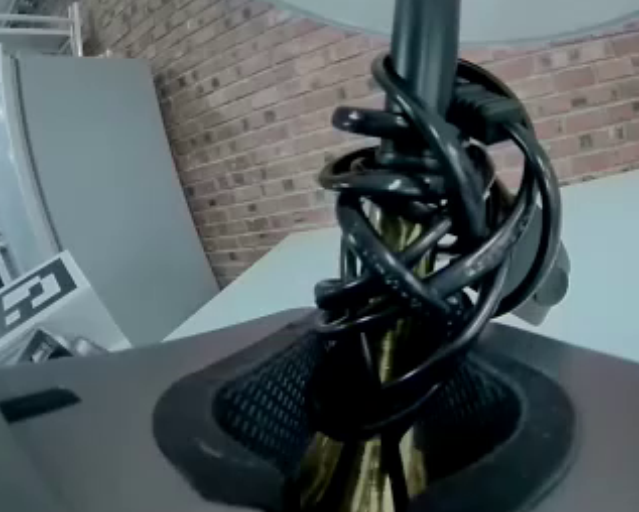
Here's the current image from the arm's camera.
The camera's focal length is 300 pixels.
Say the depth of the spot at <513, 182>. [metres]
Around 0.72 m
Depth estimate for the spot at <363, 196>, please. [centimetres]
Around 8 cm
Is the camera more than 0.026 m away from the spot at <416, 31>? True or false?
True
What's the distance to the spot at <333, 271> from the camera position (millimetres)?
Around 757 mm
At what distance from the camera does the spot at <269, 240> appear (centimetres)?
Around 115 cm
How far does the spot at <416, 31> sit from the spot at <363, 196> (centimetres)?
Around 5 cm
